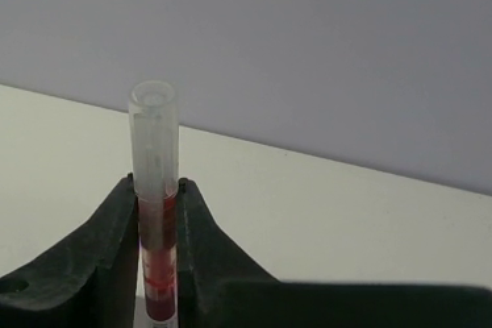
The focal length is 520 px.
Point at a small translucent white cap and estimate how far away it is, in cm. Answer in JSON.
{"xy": [153, 107], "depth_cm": 11.4}
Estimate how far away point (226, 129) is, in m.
0.468
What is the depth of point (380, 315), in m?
0.033
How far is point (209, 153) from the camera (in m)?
0.451
